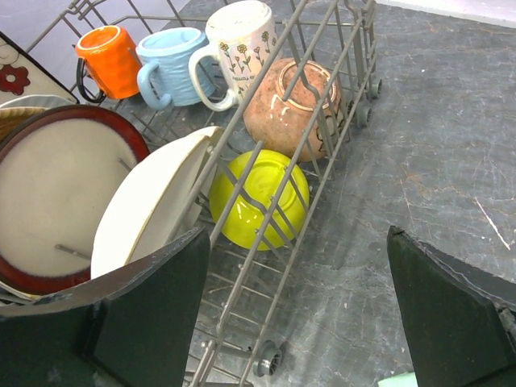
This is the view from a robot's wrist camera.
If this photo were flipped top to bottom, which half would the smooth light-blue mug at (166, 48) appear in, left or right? left
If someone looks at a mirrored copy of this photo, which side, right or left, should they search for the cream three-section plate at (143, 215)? right
